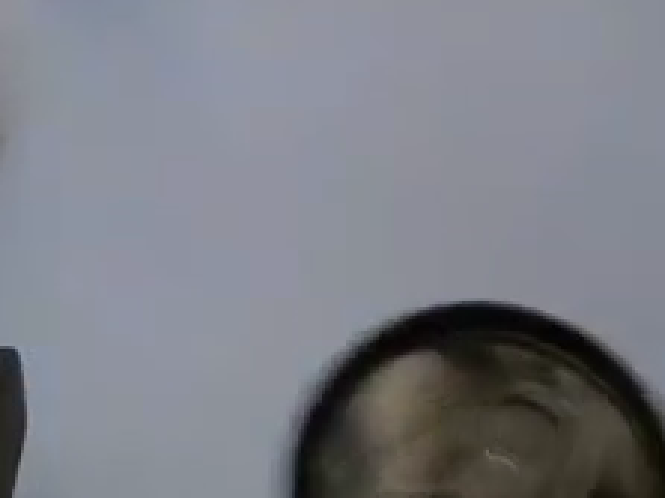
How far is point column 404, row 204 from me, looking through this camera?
~0.339 m
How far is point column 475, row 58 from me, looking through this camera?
~0.361 m
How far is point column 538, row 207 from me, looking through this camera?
~0.330 m
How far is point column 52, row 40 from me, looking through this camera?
~0.399 m
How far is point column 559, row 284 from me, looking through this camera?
~0.316 m
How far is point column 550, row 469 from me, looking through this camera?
~0.143 m
